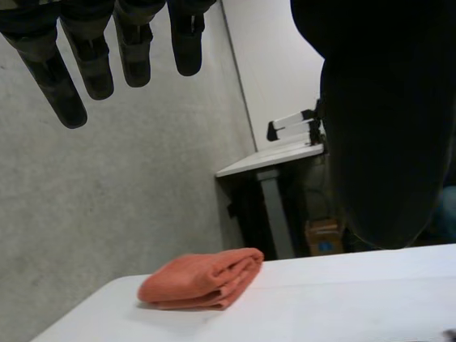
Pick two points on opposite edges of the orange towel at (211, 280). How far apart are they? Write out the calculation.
True size ≈ 24.7 cm
Edges: (138, 289), (257, 276)
Size in the image = √((257 - 138)² + (289 - 276)²) = 120 px
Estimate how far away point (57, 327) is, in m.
0.702
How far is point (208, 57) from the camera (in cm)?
206.0
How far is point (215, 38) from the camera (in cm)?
227.4
